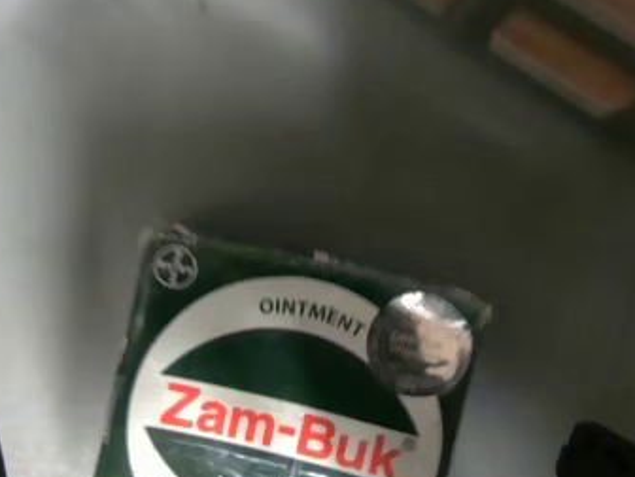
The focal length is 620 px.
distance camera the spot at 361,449 ~4.2 in
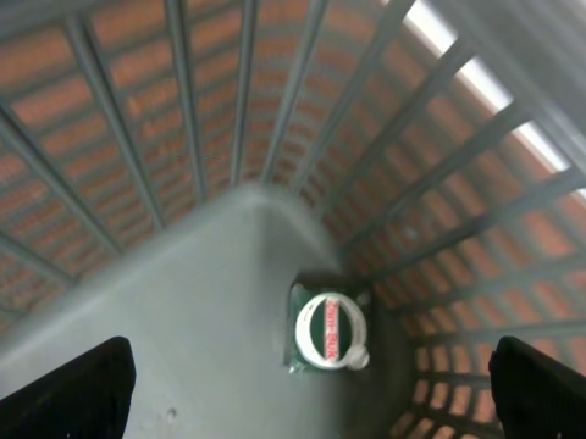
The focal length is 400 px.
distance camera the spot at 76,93 ~6.4 in
